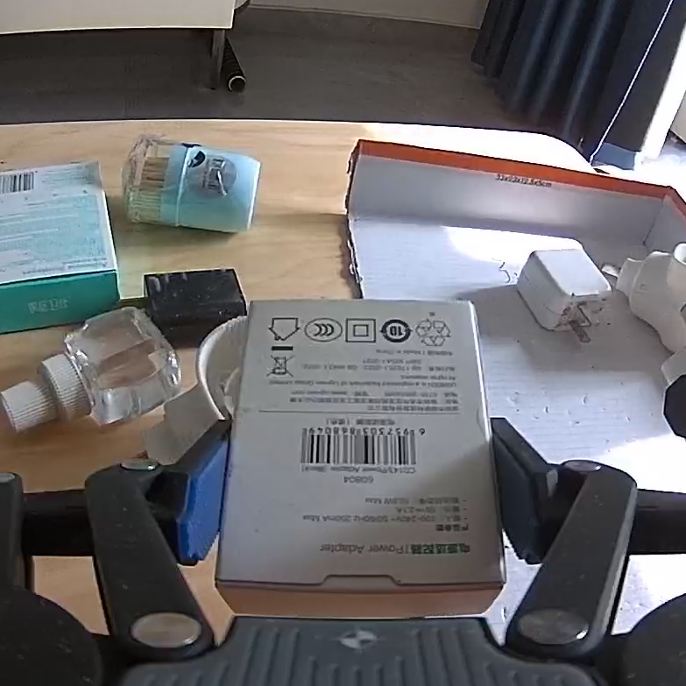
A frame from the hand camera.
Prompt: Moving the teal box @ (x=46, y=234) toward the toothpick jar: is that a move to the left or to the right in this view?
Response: right

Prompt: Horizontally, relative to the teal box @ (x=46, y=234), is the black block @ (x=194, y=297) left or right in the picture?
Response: right

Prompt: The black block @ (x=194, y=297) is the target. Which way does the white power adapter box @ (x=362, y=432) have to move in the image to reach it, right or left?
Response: left

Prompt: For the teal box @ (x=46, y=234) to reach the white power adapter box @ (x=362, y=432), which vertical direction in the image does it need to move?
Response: down

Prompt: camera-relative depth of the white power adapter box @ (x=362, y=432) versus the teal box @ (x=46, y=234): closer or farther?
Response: closer

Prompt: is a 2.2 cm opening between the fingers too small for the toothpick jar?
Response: yes

